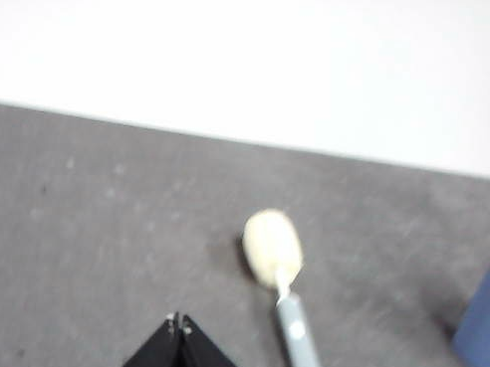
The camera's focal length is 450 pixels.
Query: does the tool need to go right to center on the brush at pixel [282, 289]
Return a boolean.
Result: True
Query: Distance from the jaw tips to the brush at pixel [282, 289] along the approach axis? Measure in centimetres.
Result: 27.1
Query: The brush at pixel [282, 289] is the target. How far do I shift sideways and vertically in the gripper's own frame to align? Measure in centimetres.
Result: right 9.5, then down 11.9
